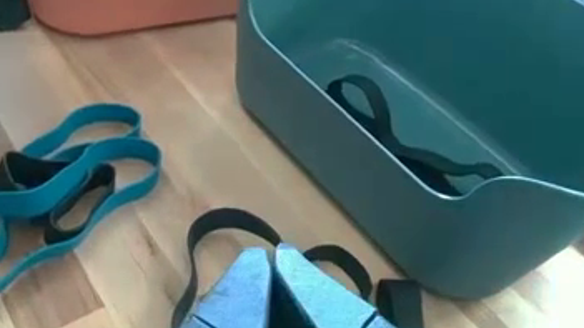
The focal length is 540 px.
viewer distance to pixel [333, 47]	47.8 cm
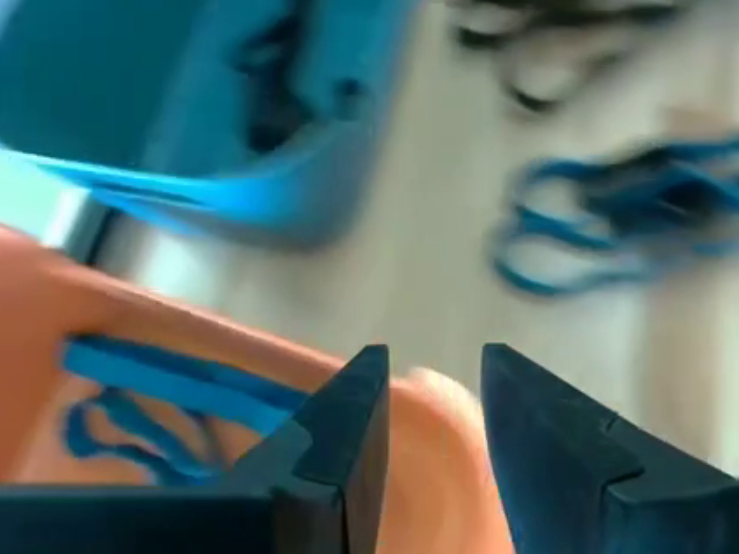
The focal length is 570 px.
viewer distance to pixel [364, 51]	37.3 cm
